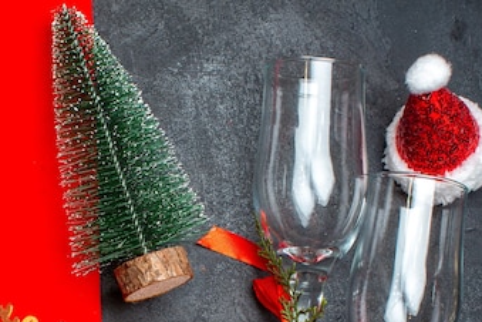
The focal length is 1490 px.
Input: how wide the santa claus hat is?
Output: 6.0 cm
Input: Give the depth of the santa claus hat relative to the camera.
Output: 80.4 cm
